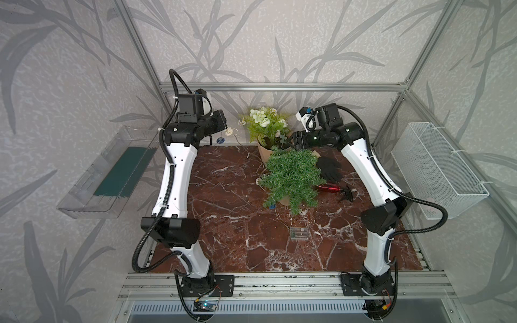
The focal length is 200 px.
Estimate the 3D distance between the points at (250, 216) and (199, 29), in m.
0.826
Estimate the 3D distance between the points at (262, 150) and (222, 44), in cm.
49.3
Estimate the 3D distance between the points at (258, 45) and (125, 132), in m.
0.646
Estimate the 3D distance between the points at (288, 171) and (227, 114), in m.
0.561
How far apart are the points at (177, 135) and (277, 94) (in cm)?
65.1
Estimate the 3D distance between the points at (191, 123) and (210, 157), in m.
0.661
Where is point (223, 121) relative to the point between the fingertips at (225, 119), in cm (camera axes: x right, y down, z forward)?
1.9, 3.0, -10.5
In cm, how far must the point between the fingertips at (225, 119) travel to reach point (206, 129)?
16.4
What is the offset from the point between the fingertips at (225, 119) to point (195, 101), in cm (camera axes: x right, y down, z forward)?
-3.2, -0.6, -20.8
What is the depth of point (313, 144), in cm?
69.4
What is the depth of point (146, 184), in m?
0.903
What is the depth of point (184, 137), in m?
0.496
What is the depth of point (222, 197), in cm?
101.3
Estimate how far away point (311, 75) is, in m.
0.949
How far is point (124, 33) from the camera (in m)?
0.761
